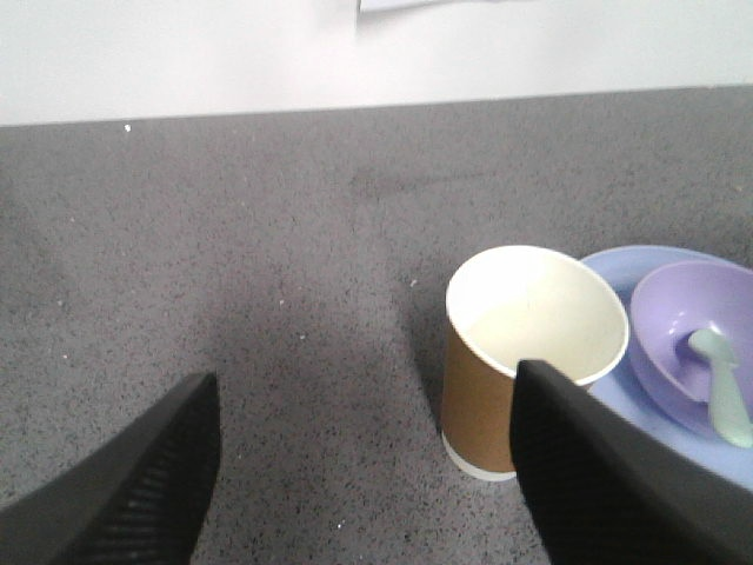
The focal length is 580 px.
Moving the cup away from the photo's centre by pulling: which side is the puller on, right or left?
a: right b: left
a
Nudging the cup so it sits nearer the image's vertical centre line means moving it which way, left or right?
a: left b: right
a
